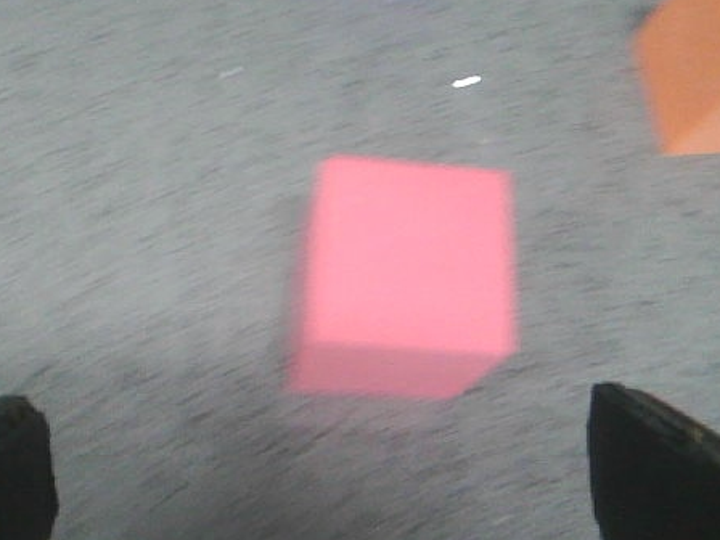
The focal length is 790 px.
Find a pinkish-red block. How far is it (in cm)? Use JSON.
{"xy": [407, 277], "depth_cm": 23.7}
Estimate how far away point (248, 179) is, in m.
0.31
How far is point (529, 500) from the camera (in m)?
0.28
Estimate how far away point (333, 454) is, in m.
0.28
